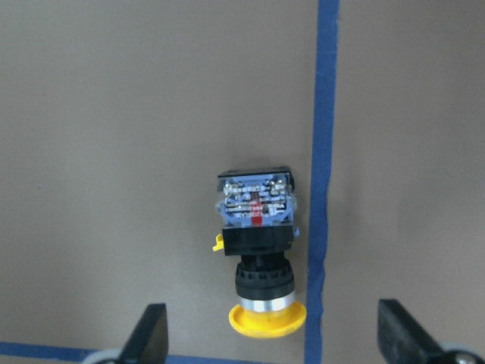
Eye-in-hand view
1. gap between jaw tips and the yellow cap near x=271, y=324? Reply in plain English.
The Euclidean distance from the gripper fingertips to the yellow cap near x=271, y=324 is 1.0 cm.
